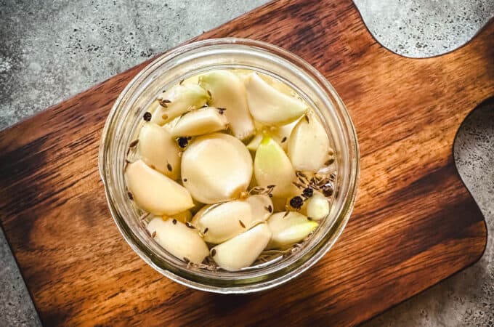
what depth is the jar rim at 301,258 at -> 23.4 centimeters.
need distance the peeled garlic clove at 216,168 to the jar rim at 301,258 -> 4.1 centimeters.
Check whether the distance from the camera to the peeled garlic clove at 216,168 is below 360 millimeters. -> Yes.
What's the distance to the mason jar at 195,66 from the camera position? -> 25.4 centimeters.
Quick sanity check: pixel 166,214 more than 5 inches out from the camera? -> Yes.
